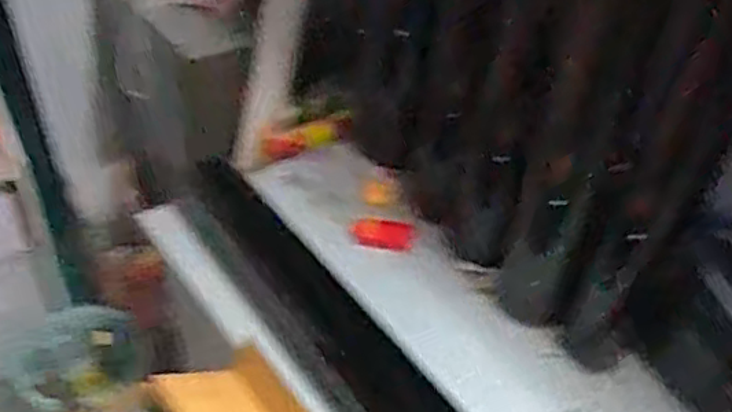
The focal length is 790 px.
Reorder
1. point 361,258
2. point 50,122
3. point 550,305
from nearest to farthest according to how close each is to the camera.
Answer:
point 550,305, point 361,258, point 50,122

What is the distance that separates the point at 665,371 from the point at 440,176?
48.3 centimetres

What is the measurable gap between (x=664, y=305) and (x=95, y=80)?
133.5 centimetres

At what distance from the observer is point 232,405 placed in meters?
1.001

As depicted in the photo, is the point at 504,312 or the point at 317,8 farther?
the point at 317,8

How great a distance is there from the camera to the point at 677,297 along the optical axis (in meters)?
1.026

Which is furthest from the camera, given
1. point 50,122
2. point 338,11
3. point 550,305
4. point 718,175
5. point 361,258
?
point 50,122

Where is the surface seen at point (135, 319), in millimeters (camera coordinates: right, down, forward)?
(-512, 252, 1751)

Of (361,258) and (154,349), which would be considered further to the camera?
(154,349)

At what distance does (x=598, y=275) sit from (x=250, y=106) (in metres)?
0.837

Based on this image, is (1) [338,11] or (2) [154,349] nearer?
(1) [338,11]

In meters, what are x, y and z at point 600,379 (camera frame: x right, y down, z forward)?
(0.324, 0.239, 1.067)

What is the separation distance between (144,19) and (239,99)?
0.251m

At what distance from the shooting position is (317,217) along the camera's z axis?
1.308 meters

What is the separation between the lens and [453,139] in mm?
1324

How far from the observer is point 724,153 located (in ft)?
3.141

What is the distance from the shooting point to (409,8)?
1383 millimetres

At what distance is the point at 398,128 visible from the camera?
1.474 m

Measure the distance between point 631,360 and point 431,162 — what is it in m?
0.478

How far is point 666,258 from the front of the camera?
1027mm

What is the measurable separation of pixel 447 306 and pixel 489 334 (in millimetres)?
82

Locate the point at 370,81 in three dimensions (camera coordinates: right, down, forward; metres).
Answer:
(0.009, -0.236, 1.507)

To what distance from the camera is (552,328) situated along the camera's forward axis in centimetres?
112.2
